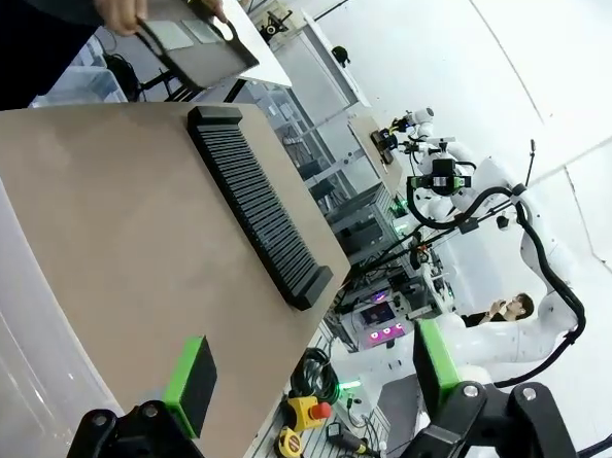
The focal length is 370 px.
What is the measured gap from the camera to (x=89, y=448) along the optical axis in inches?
3.29

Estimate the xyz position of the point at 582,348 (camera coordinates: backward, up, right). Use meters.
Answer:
(-2.038, -0.843, 1.966)

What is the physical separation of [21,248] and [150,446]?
0.863 feet

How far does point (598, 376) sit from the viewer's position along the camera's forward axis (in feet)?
5.681

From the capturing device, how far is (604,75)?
234.3 centimetres

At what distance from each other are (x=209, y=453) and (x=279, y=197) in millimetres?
658

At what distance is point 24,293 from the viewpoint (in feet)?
0.899

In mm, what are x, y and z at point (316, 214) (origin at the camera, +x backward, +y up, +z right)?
(-1119, 43, 32)

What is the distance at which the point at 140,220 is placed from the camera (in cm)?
52.8

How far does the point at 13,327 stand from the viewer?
0.290 meters

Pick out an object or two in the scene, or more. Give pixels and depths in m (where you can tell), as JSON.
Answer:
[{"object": "rack", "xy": [258, 205], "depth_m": 0.810}, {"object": "tray", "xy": [195, 40]}]

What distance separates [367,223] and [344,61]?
1186 millimetres

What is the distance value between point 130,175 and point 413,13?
3.042 meters

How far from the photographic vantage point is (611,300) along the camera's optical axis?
2.218m

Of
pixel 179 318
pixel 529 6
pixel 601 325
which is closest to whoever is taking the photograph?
pixel 179 318

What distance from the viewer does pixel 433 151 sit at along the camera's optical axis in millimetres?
903

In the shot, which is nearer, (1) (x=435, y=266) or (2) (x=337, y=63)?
(2) (x=337, y=63)

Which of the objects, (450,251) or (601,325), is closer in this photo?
(601,325)
